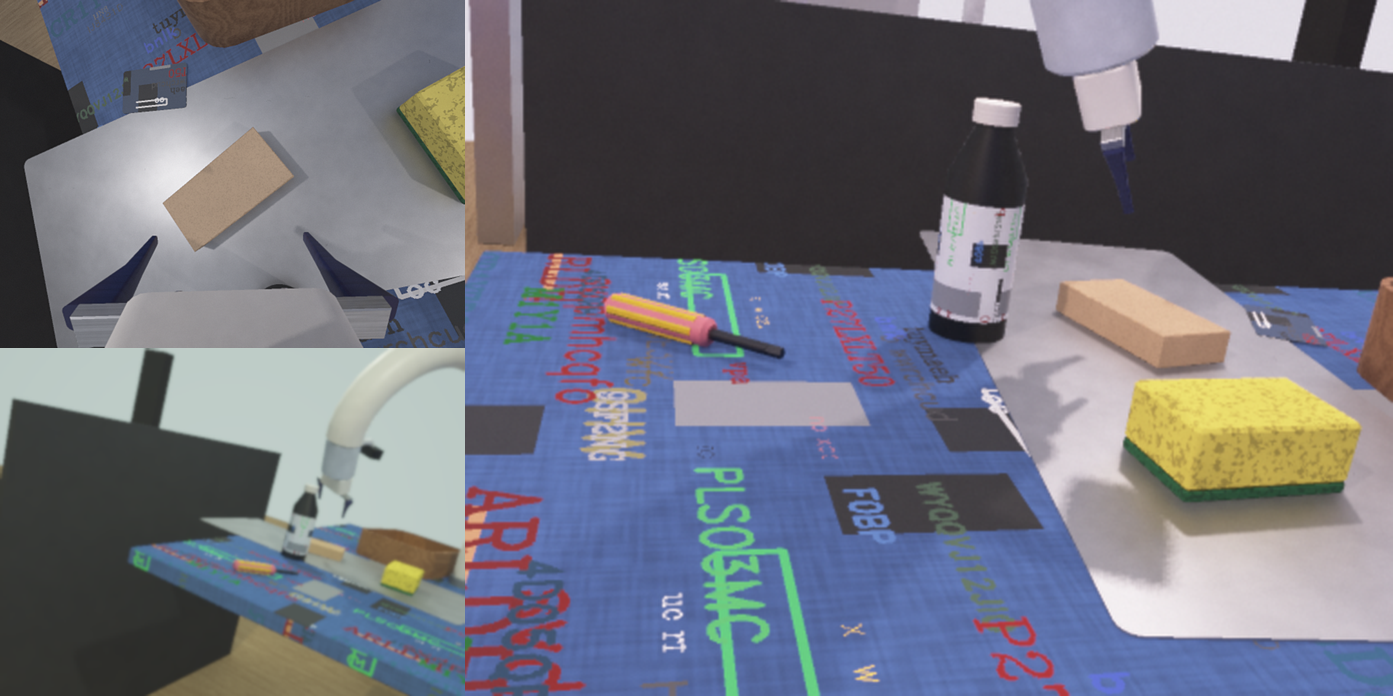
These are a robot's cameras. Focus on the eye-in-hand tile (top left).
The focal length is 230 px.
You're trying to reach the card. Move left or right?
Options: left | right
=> left
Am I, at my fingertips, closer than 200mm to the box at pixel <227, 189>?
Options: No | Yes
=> Yes
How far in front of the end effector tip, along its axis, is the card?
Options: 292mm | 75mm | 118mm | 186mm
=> 186mm
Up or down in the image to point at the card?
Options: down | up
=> up
